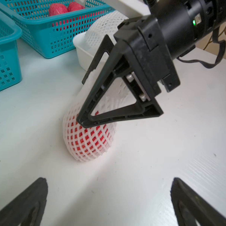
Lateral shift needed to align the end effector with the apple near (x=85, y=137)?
3.2 centimetres left

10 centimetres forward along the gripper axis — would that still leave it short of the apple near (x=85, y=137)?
No

